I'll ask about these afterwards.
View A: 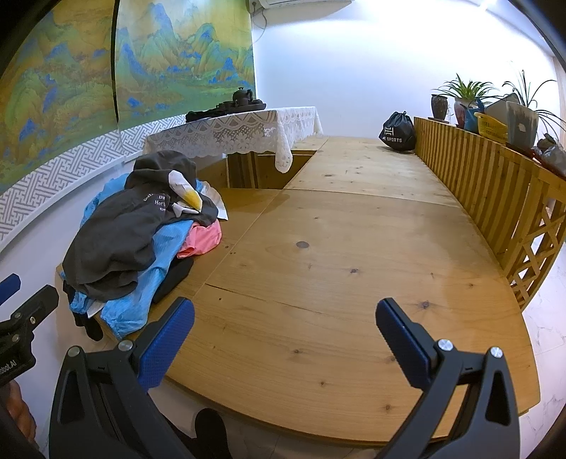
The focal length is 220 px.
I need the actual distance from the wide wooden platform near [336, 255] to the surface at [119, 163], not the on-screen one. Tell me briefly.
It's about 96.4 cm.
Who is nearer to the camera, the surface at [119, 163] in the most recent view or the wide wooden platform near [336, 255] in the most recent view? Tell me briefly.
The wide wooden platform near [336, 255] in the most recent view, I think.
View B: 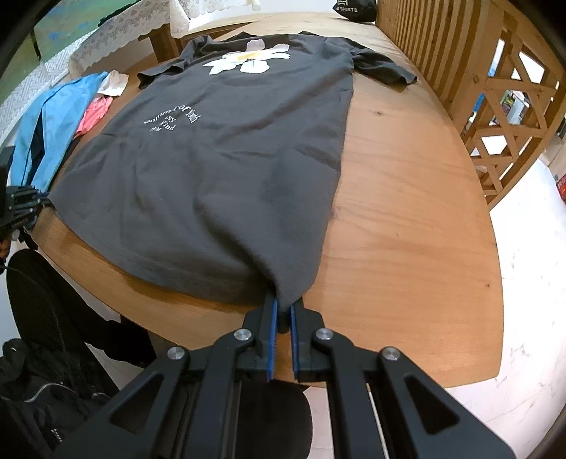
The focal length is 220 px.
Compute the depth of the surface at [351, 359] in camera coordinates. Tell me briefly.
About 6.5 cm from the camera.
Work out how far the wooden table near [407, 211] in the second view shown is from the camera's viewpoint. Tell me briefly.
It's roughly 16.0 cm from the lens.
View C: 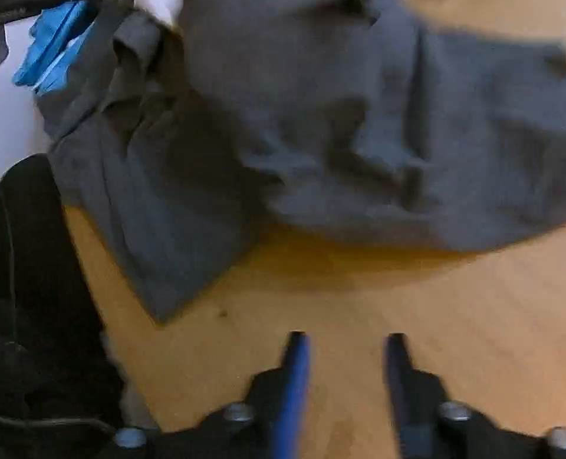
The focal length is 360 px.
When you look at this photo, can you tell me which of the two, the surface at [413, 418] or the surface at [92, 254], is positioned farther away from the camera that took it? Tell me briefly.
The surface at [92, 254] is farther.
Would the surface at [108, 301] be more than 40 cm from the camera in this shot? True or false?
False.
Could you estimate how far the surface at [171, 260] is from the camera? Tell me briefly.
20.3 cm or so.
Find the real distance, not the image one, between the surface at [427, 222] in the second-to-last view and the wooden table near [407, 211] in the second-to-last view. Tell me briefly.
Close to 2.2 cm.
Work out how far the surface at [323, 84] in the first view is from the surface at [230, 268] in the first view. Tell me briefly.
The distance is about 191.5 cm.
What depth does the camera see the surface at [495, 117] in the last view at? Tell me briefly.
Depth: 16.8 cm.
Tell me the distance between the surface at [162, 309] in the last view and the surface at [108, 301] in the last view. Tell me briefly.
Around 5.6 cm.
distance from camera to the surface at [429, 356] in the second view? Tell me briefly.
About 10.8 cm.
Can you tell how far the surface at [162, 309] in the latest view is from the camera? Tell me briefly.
Looks like 19.6 cm.
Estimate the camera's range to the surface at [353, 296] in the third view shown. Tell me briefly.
Depth: 17.2 cm.
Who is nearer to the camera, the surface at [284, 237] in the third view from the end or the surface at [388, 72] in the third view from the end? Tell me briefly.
I'd say the surface at [284, 237] in the third view from the end.
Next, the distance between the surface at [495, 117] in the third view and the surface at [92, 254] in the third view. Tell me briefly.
I get 28.2 cm.
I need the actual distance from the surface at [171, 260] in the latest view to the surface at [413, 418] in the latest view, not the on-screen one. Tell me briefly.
The distance is about 16.3 cm.
